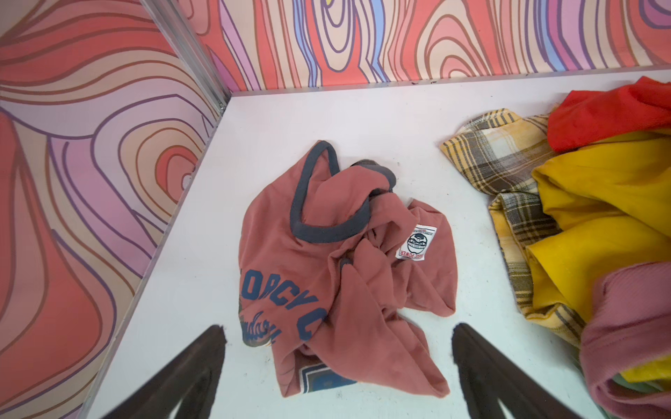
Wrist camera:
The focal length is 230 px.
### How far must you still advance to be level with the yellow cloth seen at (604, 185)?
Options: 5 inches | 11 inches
5 inches

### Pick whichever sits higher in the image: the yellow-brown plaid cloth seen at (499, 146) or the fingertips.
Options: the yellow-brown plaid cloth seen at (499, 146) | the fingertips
the yellow-brown plaid cloth seen at (499, 146)

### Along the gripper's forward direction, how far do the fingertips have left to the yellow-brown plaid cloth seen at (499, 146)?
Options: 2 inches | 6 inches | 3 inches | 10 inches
10 inches

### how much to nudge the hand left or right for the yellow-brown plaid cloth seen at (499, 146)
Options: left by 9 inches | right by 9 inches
right by 9 inches

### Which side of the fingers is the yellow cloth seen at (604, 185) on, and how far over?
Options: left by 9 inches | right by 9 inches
right by 9 inches

